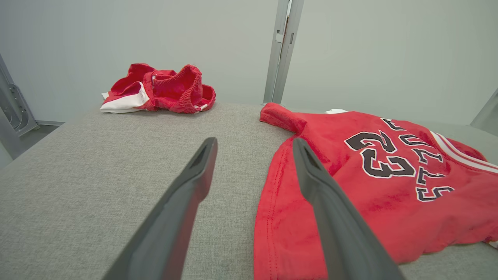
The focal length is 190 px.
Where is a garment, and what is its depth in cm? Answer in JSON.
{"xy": [151, 90], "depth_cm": 32.5}
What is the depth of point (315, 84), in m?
0.724
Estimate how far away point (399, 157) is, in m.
0.268
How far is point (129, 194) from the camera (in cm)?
20.1
